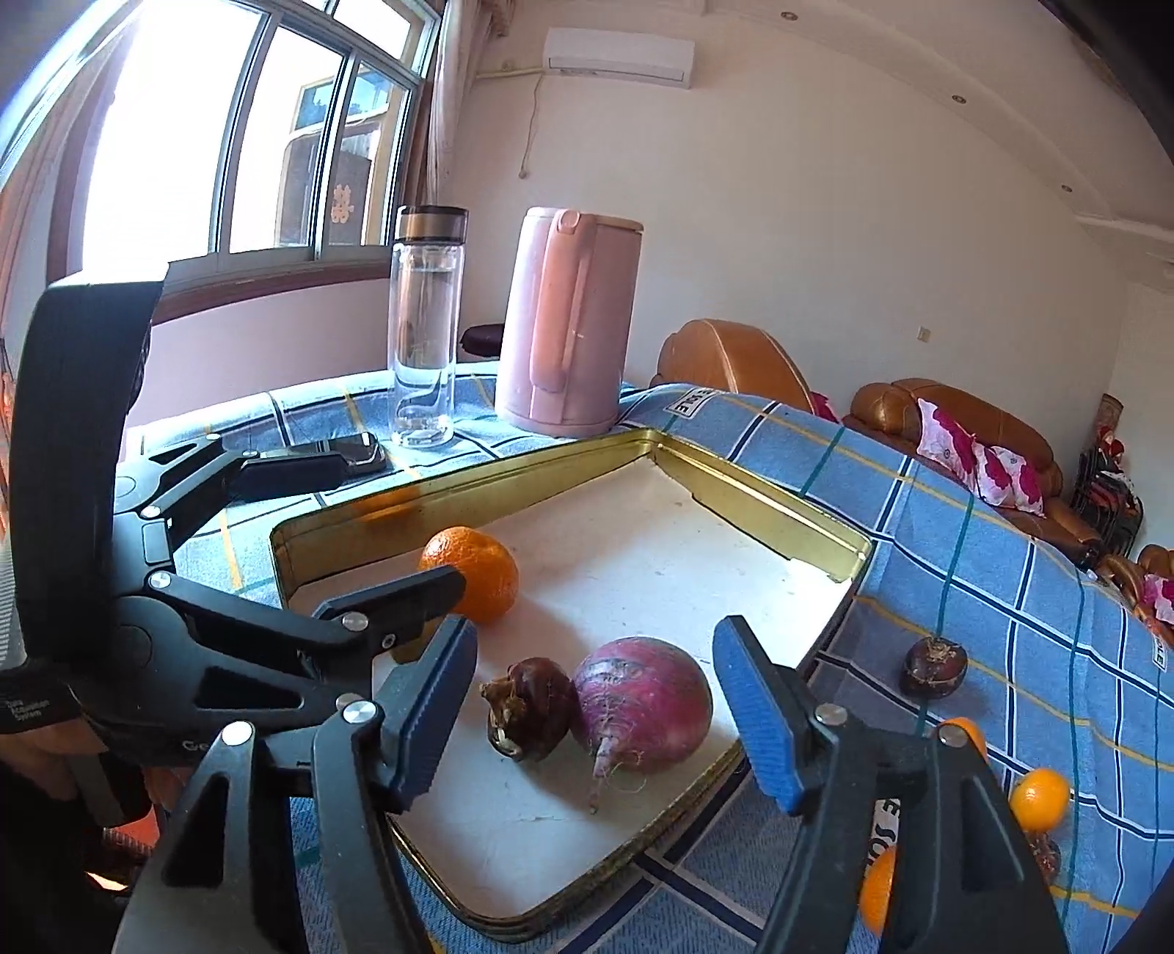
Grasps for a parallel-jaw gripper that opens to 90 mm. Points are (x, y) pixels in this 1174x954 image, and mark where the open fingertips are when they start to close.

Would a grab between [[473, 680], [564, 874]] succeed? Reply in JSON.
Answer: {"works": false, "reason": "slips"}

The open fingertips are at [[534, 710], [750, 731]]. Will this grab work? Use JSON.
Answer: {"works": false, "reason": "finger_hits_object"}

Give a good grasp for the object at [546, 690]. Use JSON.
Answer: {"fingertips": [[572, 650], [674, 829]]}

